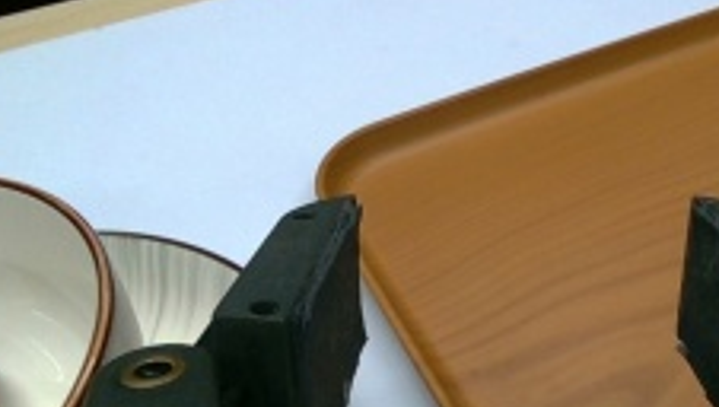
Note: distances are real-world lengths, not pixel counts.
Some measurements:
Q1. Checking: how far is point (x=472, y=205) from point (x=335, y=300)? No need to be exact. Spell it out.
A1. one hundred fifty-seven millimetres

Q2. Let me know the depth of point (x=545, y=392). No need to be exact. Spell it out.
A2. one hundred seventy-eight millimetres

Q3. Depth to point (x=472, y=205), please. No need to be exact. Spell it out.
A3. two hundred forty-two millimetres

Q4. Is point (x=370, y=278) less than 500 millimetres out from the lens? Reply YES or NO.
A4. YES

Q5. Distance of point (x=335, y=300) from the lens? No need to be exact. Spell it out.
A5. ninety-one millimetres

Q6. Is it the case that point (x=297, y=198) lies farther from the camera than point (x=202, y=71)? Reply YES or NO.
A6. NO

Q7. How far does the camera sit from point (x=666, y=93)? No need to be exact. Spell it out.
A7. two hundred seventy-six millimetres

